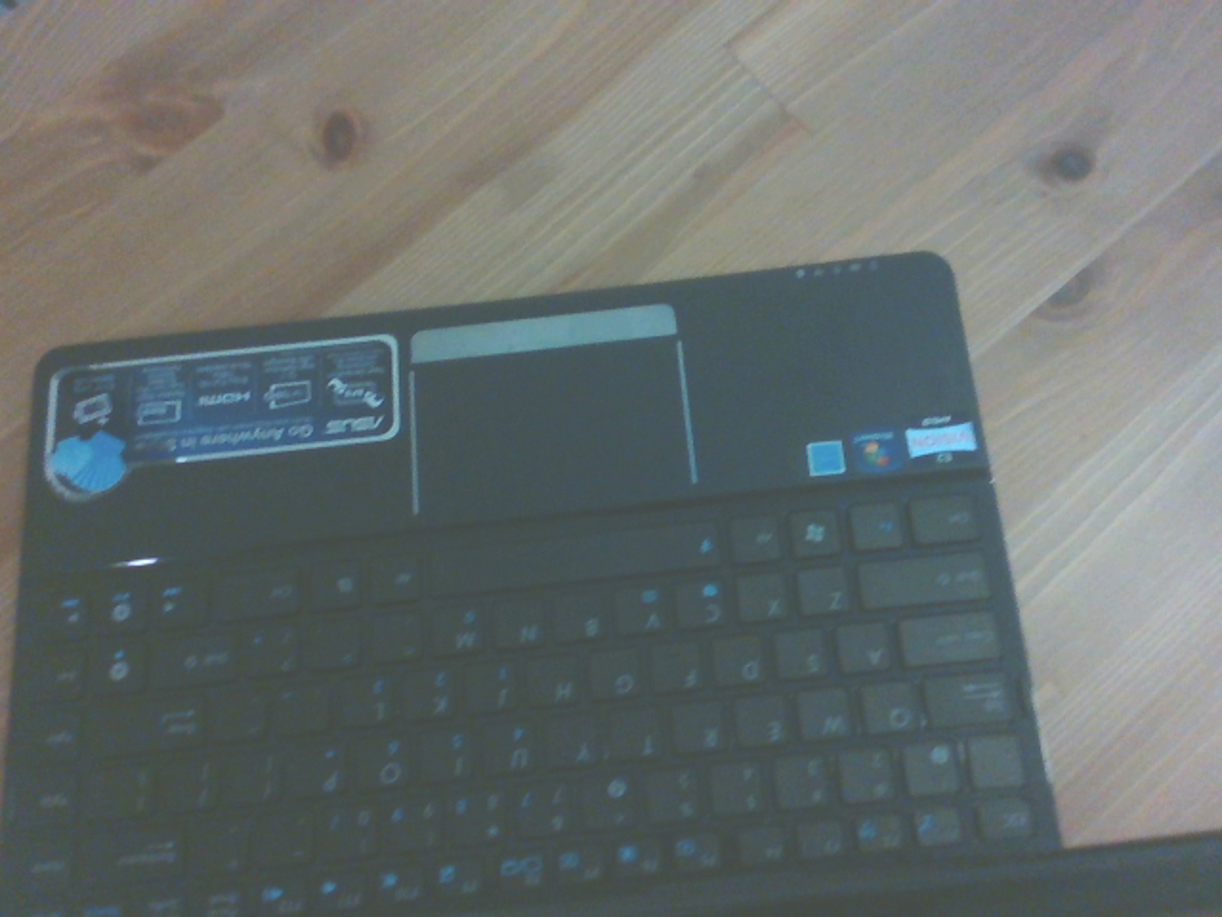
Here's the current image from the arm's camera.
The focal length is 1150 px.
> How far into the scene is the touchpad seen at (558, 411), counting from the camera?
About 35.3 cm
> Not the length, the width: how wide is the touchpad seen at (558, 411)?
About 8.4 cm
